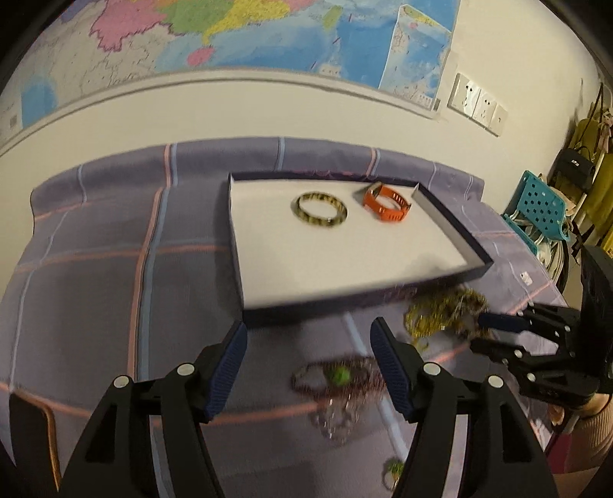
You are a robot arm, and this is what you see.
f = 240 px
camera depth of the point at [318, 81]: 27 cm
depth at the point at [272, 235]: 24 cm
front-most of the point at [377, 307], the point at [292, 110]: the point at [377, 307]
nearer to lens (the point at [299, 355] / the point at [139, 104]): the point at [299, 355]
the point at [222, 162] z-depth: 31 cm
